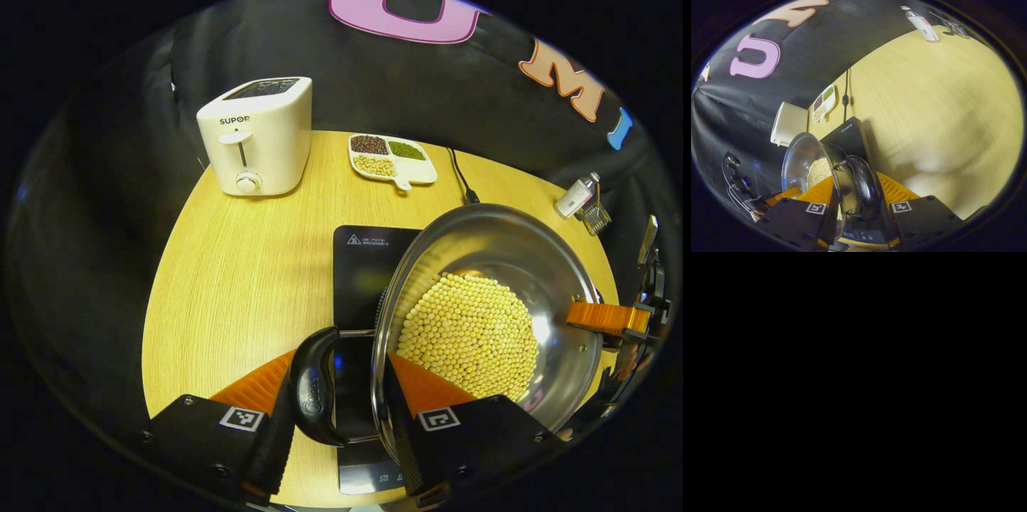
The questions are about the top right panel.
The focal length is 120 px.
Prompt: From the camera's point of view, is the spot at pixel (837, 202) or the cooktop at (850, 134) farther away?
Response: cooktop at (850, 134)

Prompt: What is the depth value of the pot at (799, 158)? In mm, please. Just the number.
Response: 246

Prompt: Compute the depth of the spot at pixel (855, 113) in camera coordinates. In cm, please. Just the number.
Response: 32.5

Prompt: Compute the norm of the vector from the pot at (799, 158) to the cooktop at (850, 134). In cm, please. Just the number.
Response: 14.9

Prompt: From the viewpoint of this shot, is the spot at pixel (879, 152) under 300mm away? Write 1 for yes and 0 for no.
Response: 1

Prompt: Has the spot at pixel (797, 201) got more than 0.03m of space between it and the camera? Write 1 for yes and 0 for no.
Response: 1

